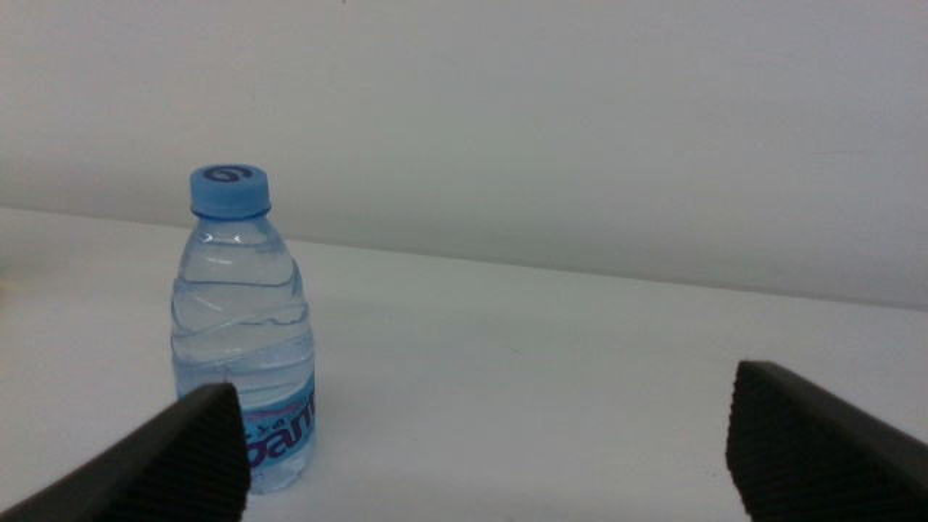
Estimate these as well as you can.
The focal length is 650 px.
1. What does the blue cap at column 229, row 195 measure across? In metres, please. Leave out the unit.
0.030
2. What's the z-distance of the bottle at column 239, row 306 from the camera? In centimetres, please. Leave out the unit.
28.8
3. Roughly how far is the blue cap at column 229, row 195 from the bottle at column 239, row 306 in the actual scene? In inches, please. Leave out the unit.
2.0
